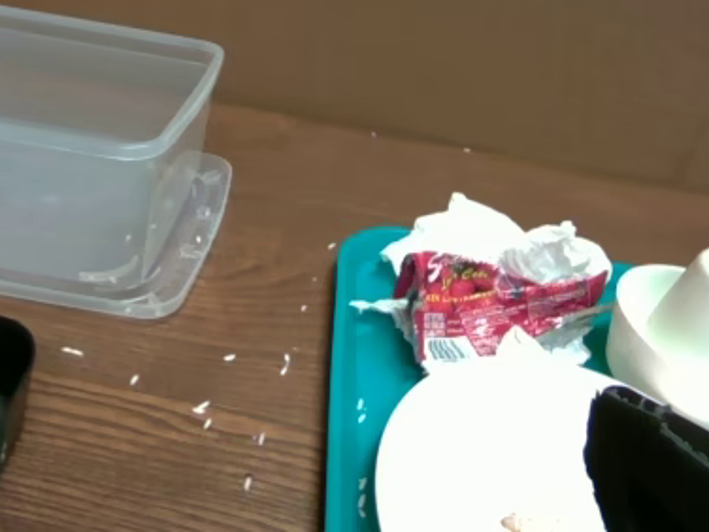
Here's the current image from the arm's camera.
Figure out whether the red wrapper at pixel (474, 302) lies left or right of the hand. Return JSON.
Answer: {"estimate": "right"}
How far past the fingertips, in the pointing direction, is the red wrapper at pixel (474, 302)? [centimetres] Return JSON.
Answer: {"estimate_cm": 20.5}
